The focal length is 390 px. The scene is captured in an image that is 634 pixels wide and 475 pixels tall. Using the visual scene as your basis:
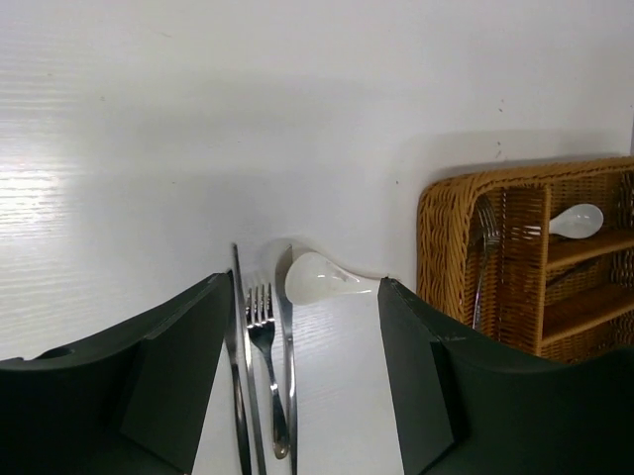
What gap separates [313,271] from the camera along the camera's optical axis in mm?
309

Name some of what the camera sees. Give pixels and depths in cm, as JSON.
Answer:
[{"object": "steel fork", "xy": [263, 328], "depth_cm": 30.8}, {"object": "loose ceramic spoon", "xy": [315, 280], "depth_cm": 31.3}, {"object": "slim steel knife", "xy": [247, 346], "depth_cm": 30.5}]

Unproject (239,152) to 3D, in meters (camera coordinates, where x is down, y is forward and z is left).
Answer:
(-0.063, 0.280, 0.056)

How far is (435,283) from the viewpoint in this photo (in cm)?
35.8

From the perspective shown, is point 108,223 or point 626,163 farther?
point 626,163

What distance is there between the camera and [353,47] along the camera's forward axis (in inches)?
12.26

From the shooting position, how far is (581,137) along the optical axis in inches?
19.20

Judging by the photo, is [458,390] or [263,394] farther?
[263,394]

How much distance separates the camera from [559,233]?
0.461 m

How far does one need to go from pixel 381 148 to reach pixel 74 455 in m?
0.316

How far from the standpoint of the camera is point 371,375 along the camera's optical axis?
37.4cm

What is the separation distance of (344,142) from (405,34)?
113 millimetres

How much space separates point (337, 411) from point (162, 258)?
21.4 centimetres

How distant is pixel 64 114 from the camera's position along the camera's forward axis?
0.743 feet

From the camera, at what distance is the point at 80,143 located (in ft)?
0.762

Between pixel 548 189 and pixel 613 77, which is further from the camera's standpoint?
pixel 613 77

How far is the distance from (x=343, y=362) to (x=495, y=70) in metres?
0.329

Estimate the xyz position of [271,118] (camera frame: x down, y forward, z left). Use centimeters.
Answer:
(-9.1, 28.8, 3.3)
